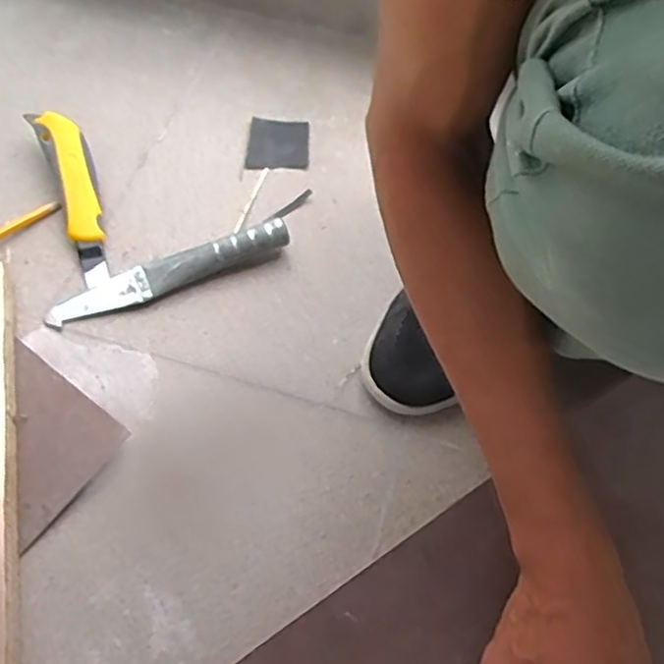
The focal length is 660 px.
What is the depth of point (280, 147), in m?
0.637
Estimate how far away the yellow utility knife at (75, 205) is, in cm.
57.6
